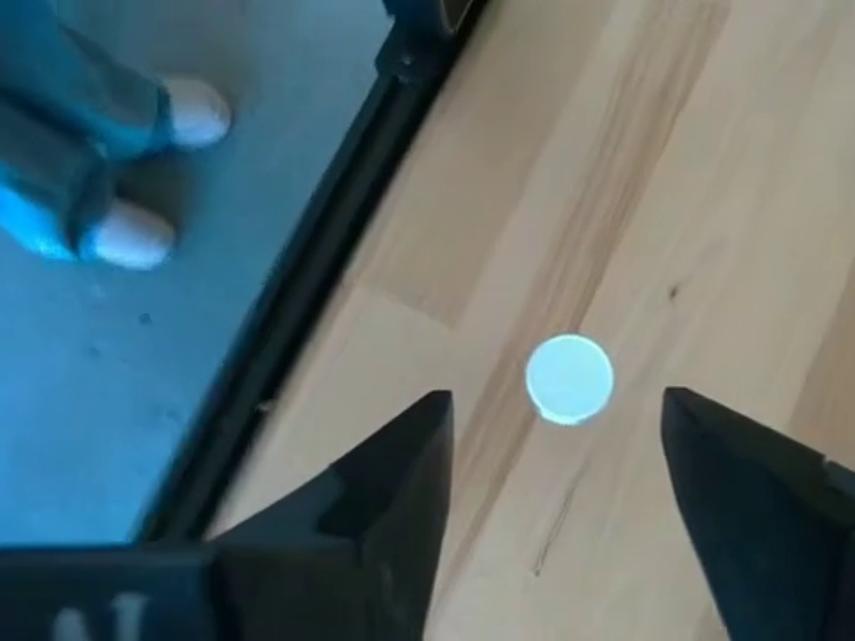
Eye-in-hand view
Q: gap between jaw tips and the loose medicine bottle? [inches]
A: 2.6 inches
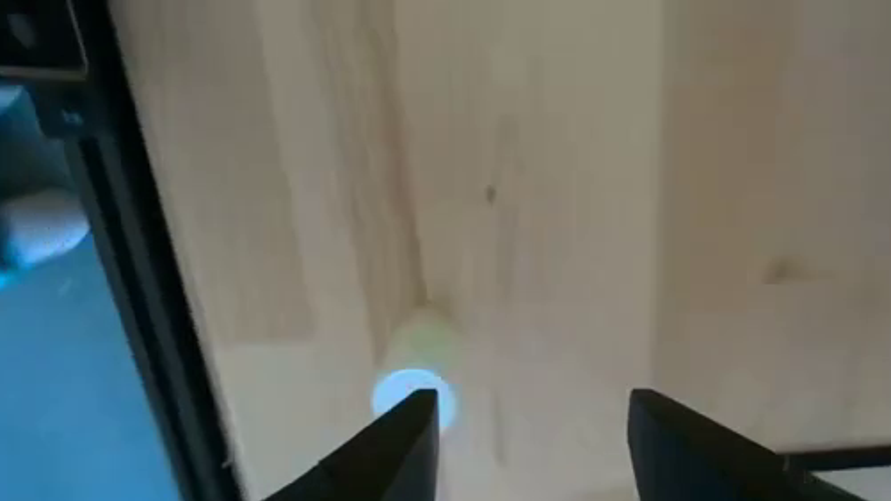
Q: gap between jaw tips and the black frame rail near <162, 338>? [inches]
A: 7.5 inches
